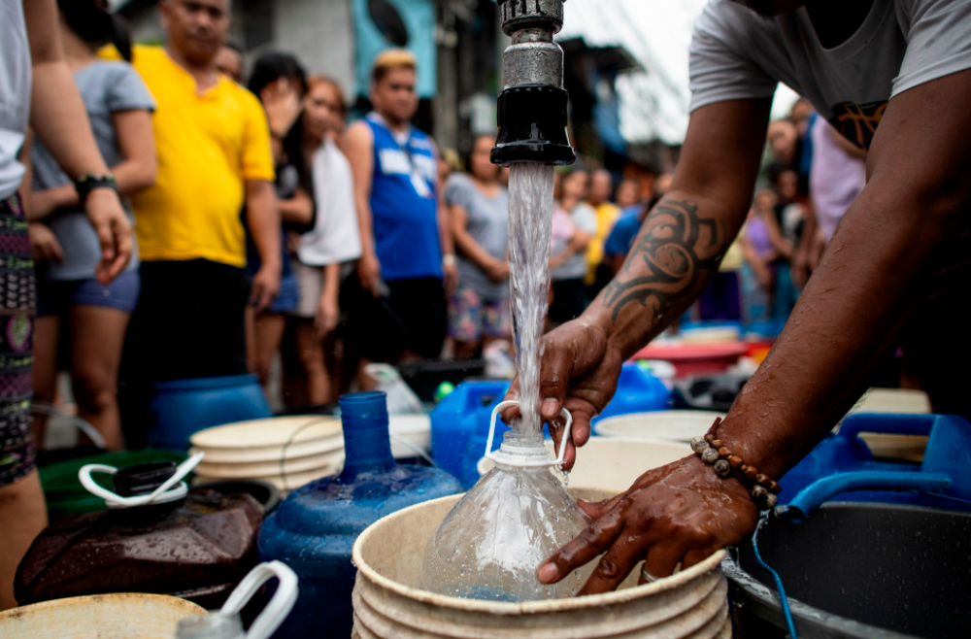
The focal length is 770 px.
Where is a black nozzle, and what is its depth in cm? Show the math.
Location: (533, 126)
Edge pixels: (531, 84), (534, 161)
Size in the image = √((534 − 531)² + (161 − 84)²) = 77 px
Real size ≈ 6.6 cm
Depth = focal length × real size ÷ size in the image = 770 × 6.6 ÷ 77 = 66.0 cm
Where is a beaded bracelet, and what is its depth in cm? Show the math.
Location: (736, 467)
Edge pixels: (695, 437), (777, 502)
Size in the image = √((777 − 695)² + (502 − 437)²) = 105 px
Real size ≈ 8.8 cm
Depth = focal length × real size ÷ size in the image = 770 × 8.8 ÷ 105 = 64.5 cm
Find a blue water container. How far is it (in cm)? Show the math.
Location: (343, 519)
Edge pixels: (283, 637), (384, 394)
Size in the image = √((384 − 283)² + (637 − 394)²) = 263 px
Real size ≈ 27.9 cm
Depth = focal length × real size ÷ size in the image = 770 × 27.9 ÷ 263 = 81.7 cm
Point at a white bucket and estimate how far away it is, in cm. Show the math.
Location: (532, 621)
Edge pixels: (357, 580), (727, 615)
Size in the image = √((727 − 357)² + (615 − 580)²) = 372 px
Real size ≈ 26.1 cm
Depth = focal length × real size ÷ size in the image = 770 × 26.1 ÷ 372 = 54.0 cm
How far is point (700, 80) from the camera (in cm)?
108.4
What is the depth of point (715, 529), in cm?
60.4
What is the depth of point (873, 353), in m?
0.67
